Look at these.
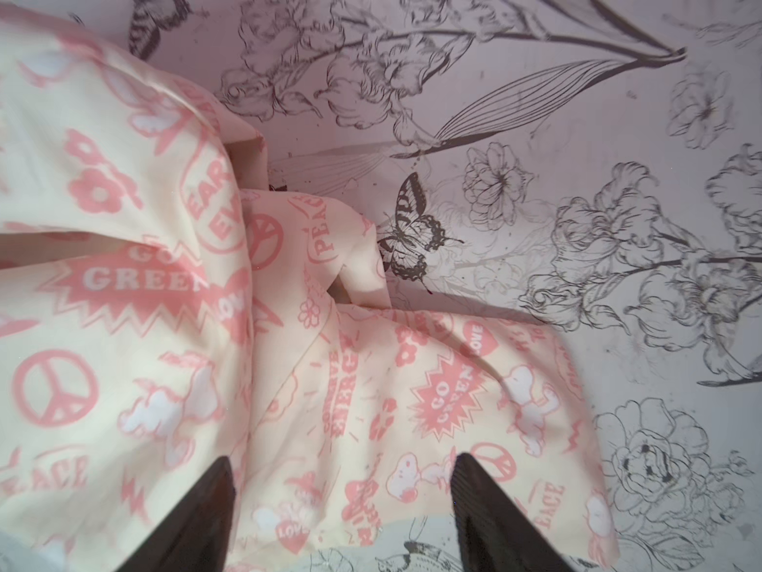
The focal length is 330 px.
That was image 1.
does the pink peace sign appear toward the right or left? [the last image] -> Left.
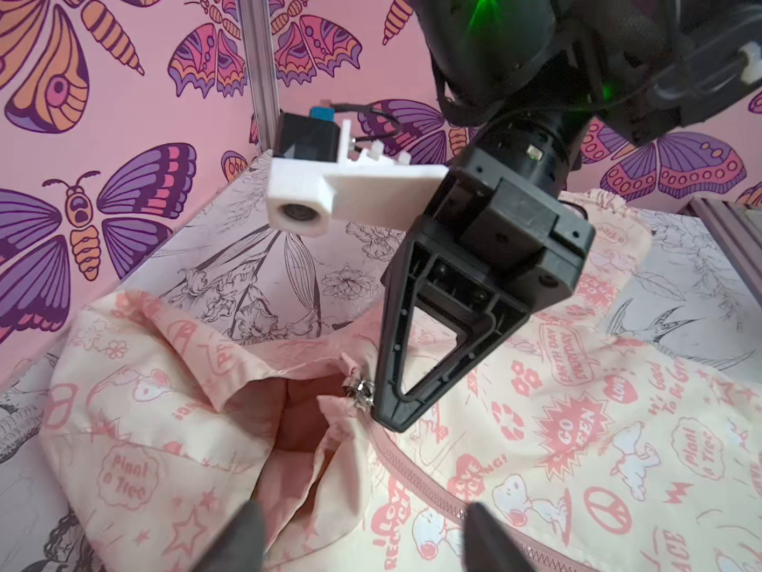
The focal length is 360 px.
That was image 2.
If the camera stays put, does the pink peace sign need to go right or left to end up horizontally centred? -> Left.
